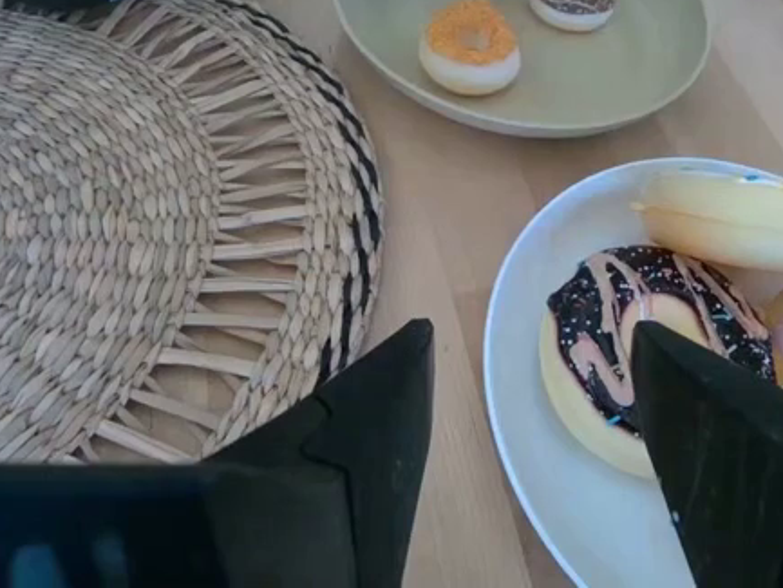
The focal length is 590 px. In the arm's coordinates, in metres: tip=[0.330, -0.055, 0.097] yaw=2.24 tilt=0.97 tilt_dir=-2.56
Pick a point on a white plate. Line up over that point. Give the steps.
White plate: pixel (512, 409)
Spot straight below the gripper: (467, 495)
Offset right in the image: about 0.013 m
Offset up in the image: about 0.025 m
Image right, in the arm's axes = (cos(yaw), sin(yaw)) = (cos(2.24), sin(2.24)) = (-0.620, 0.784)
Image up, in the arm's axes = (-sin(yaw), cos(yaw)) = (-0.784, -0.620)
Move = offset right * image right + offset up * image up = 0.013 * (-0.620, 0.784) + 0.025 * (-0.784, -0.620) = (-0.028, -0.005) m
Goal = tip + move = (0.330, -0.055) + (-0.028, -0.005) = (0.302, -0.060) m
Distance to move = sqrt((-0.028)^2 + (-0.005)^2) = 0.028 m
Lined up before the move (within 0.02 m)? 0.028 >= 0.02, so no
